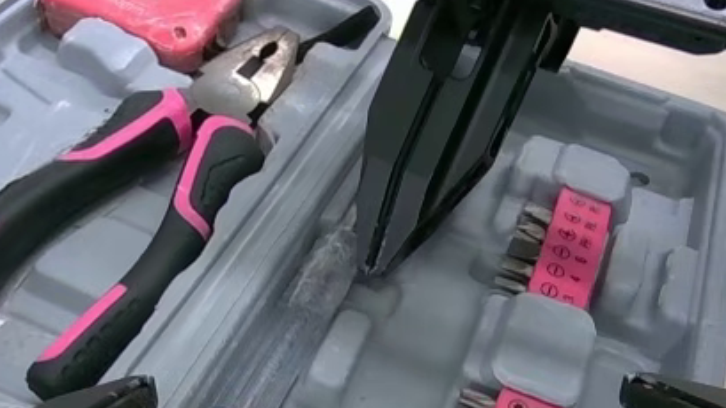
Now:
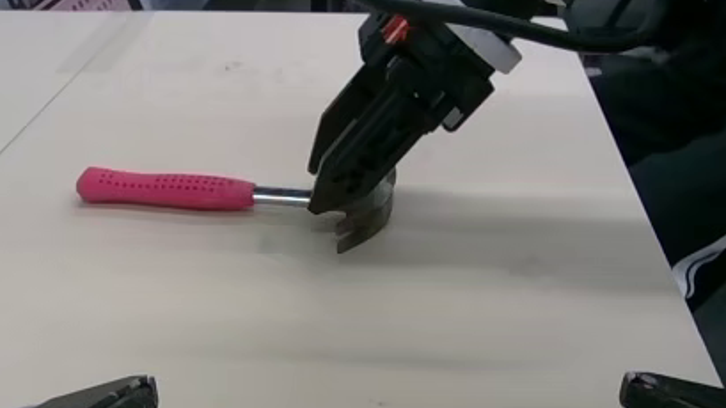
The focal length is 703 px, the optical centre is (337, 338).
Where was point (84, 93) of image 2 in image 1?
out of view
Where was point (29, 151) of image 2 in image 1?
out of view
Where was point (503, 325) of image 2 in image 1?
out of view
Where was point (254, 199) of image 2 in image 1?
out of view
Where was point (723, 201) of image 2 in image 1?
out of view
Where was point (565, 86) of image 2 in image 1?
out of view
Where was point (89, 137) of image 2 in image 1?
out of view
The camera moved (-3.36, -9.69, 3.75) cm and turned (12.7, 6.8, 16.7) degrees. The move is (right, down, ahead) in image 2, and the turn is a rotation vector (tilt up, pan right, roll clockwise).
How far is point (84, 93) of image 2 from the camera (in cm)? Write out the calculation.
Match in image 1: out of view, so can't triangulate
Estimated depth ≈ 52.7 cm
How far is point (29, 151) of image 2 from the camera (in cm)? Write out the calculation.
Match in image 1: out of view, so can't triangulate
Estimated depth ≈ 45.4 cm
